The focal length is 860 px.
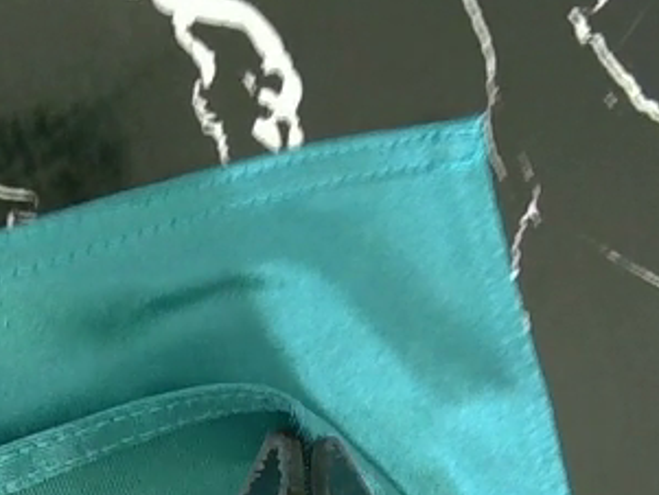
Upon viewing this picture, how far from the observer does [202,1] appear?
0.151 meters

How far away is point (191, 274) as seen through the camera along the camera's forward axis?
0.484ft

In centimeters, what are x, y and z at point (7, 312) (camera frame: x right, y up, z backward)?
(-5.1, -1.0, -13.6)

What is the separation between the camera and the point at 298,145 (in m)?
0.158

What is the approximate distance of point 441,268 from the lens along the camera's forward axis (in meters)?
0.170

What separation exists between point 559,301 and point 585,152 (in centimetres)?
3.2

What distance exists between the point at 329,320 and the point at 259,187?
27 mm

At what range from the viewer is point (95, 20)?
143mm

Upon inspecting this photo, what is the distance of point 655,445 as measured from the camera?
0.194 m

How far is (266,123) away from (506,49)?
0.054 meters

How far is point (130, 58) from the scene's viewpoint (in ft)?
0.478

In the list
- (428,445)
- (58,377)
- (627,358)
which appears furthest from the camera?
(627,358)

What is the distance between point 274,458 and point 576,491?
0.296ft

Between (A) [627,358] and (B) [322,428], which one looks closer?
(B) [322,428]

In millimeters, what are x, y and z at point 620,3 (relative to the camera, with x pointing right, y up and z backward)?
(62, 51, -188)

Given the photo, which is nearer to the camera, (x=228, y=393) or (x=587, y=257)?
(x=228, y=393)

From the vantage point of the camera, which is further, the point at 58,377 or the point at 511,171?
the point at 511,171

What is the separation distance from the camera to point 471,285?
0.173 meters

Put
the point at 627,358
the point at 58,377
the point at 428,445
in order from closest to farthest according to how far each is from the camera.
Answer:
the point at 58,377
the point at 428,445
the point at 627,358

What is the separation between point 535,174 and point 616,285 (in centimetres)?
3.2

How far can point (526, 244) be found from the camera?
0.179m

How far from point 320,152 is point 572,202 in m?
0.059

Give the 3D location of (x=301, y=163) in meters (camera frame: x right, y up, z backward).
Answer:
(-0.005, 0.015, -0.157)
